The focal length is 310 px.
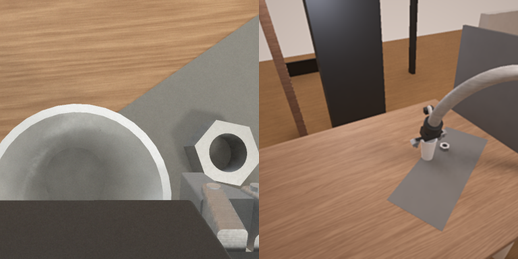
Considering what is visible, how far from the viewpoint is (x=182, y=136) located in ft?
0.742

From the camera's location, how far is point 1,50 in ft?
0.686

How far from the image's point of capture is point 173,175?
0.730 ft

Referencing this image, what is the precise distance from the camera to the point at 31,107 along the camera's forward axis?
210 mm

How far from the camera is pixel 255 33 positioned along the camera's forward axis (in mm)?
243

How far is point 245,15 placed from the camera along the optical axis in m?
0.244

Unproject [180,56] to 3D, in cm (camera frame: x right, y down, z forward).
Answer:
(3.7, -5.3, 23.2)

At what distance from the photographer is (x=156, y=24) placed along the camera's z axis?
23.1 centimetres

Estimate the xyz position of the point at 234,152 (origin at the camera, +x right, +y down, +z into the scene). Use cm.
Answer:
(7.2, 1.6, 22.7)

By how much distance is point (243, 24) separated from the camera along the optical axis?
243 millimetres

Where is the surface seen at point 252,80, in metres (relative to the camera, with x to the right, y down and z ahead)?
(0.088, -0.036, 0.239)

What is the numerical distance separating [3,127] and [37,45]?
63 millimetres

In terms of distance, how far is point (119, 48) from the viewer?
0.225 meters
